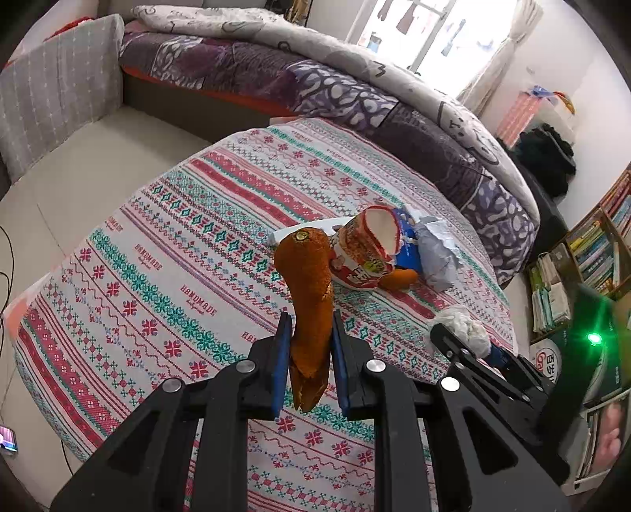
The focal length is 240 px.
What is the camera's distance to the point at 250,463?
5.57 inches

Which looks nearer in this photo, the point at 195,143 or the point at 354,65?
the point at 354,65

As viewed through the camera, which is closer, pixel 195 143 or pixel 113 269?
pixel 113 269

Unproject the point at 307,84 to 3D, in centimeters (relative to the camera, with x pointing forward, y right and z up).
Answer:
(45.9, -0.7, 41.2)

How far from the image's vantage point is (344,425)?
181 mm

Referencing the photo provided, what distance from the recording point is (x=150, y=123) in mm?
709

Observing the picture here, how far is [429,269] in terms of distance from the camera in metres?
0.28

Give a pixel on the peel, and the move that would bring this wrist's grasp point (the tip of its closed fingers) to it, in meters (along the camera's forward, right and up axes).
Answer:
[310,311], offset (-0.025, 0.000, 0.013)

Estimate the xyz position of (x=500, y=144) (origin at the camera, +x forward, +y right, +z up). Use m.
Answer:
(1.530, 1.748, 1.077)

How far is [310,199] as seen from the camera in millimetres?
313

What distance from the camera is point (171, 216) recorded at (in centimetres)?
23.0

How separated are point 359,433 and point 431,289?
210 millimetres

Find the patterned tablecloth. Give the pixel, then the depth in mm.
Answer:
(166, 252), 211 mm

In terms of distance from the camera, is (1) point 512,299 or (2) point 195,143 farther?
(1) point 512,299

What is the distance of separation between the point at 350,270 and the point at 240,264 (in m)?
0.11

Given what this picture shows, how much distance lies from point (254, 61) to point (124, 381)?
0.70 m

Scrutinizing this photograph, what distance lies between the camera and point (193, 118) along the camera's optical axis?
0.65m

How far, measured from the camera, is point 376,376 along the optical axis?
0.07m

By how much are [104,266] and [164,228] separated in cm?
7.8
